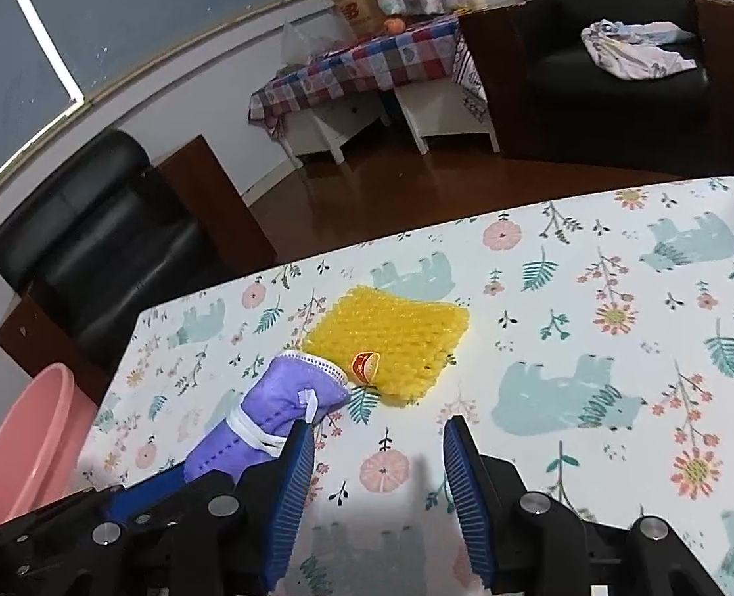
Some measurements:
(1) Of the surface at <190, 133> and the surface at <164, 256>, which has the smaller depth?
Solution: The surface at <164, 256>.
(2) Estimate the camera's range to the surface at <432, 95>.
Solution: 54.4 in.
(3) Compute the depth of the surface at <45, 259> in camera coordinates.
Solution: 47.7 in.
